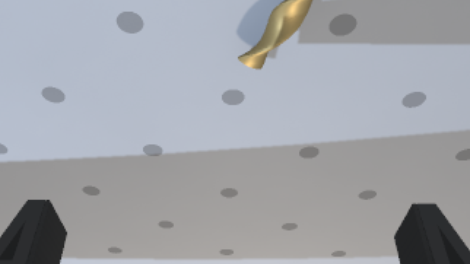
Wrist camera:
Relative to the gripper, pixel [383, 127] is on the right.
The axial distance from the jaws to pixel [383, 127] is 0.079 m.
